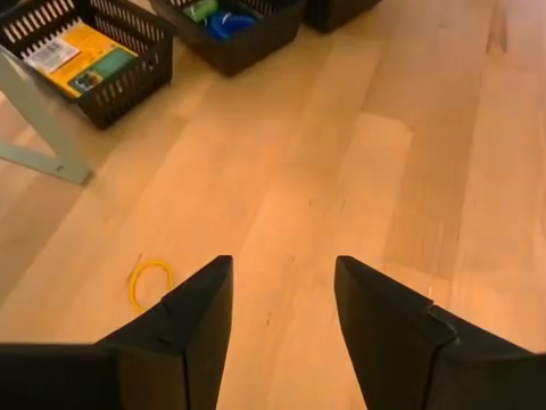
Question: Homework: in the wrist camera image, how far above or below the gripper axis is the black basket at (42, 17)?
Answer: 110mm up.

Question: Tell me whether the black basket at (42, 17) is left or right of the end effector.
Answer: Left.

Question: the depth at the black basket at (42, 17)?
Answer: 361mm.

